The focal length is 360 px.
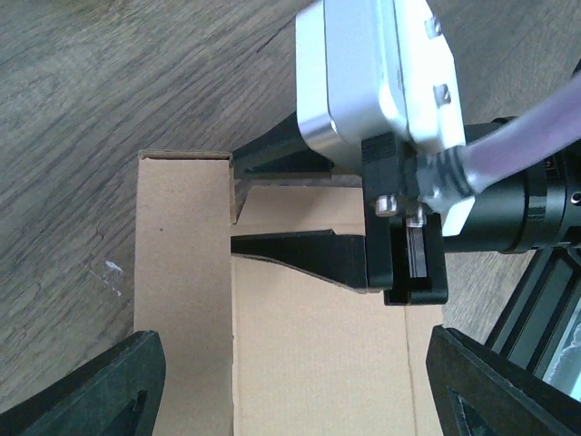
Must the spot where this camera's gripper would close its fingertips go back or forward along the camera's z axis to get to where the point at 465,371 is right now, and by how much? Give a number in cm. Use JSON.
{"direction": "back", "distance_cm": 1.7}

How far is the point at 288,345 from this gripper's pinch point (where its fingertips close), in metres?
0.16

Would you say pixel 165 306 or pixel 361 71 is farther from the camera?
pixel 165 306

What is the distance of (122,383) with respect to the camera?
7.7 centimetres

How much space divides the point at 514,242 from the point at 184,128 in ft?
0.70

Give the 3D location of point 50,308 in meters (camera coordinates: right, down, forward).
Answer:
(-0.148, 0.053, 0.213)

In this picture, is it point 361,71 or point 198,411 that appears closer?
point 361,71

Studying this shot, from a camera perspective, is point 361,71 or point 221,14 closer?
point 361,71

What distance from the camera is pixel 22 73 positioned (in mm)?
228

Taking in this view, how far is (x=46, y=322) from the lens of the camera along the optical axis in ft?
0.69

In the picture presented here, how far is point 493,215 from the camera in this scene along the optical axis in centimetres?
13.6

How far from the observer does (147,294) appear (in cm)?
10.9

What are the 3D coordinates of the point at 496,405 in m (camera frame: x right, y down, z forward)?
(0.039, 0.035, 0.068)

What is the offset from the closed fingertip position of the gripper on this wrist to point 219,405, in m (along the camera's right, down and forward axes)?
(-0.024, 0.022, 0.013)

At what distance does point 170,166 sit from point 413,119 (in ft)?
0.26

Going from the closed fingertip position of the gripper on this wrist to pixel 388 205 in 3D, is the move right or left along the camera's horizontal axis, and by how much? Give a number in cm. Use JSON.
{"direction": "right", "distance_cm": 2.0}

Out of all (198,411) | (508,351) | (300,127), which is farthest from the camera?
(508,351)

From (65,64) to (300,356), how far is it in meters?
0.25

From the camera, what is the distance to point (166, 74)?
0.834 ft

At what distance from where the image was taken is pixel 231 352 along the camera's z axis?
112 mm

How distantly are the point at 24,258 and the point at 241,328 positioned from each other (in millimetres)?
139

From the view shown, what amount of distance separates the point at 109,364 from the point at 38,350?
0.18m

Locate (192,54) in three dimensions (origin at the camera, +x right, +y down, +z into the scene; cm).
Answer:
(-7.6, -12.4, 26.2)

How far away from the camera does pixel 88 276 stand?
0.22 meters

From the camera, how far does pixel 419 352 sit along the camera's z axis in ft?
0.89

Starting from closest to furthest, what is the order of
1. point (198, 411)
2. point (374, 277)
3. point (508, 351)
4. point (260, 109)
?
point (198, 411), point (374, 277), point (260, 109), point (508, 351)

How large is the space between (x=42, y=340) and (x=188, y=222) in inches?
6.50
